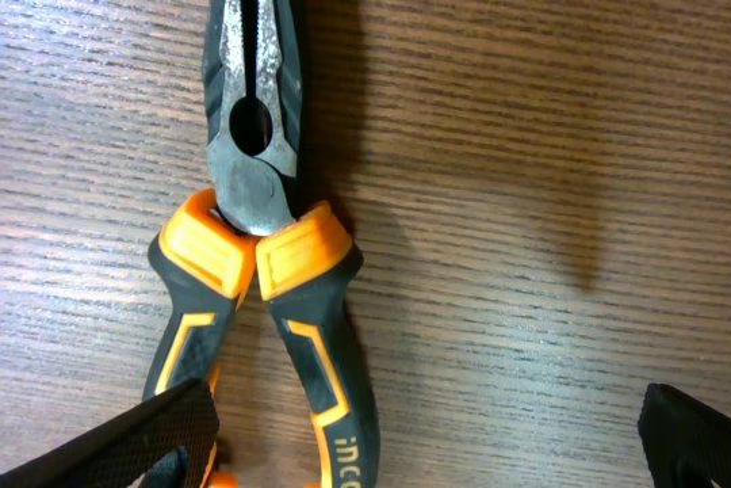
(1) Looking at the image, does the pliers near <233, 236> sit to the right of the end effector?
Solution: No
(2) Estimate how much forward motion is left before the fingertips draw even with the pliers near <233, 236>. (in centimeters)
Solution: ~1 cm
